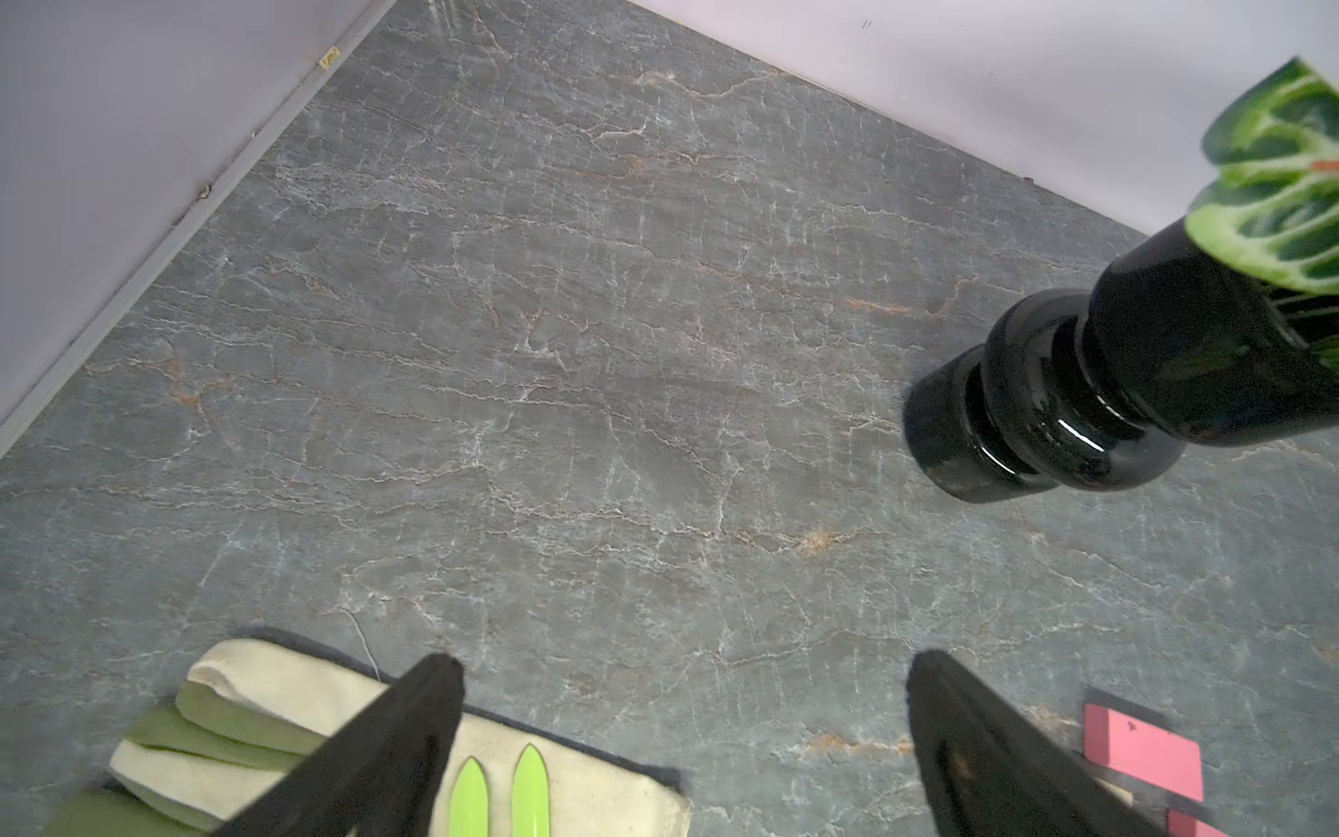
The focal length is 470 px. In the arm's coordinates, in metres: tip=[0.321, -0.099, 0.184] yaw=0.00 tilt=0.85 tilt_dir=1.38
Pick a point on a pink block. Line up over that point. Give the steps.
Pink block: at (1127, 745)
Where the gripper would land: (611, 629)
Gap right in the image: about 0.289 m
Gap up in the image: about -0.060 m
Image right, in the arm's axes = (cos(yaw), sin(yaw)) = (cos(0.00), sin(0.00)) = (1.000, 0.000)
Image up, in the arm's axes = (-sin(yaw), cos(yaw)) = (0.000, 1.000)
Move = gap right * image right + gap up * image up = 0.289 * (1.000, 0.000) + (-0.060) * (0.000, 1.000) = (0.289, -0.060) m
Target = tip + move = (0.321, -0.099) + (0.289, -0.060) = (0.610, -0.159) m
Length of the move = sqrt(0.289^2 + (-0.060)^2) = 0.295 m
Lined up before the move (within 0.02 m)? 0.295 >= 0.02, so no
